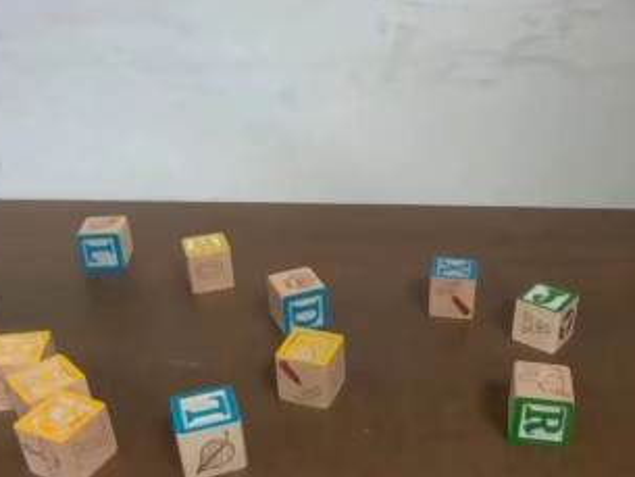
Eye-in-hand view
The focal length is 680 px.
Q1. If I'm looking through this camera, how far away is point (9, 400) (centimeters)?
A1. 38.4 centimeters

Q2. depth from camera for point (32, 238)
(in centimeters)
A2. 59.0 centimeters

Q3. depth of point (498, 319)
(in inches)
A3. 17.5 inches

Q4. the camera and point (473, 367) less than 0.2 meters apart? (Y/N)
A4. N

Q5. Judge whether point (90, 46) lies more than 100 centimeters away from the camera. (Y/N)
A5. N

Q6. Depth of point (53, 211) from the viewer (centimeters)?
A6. 63.9 centimeters

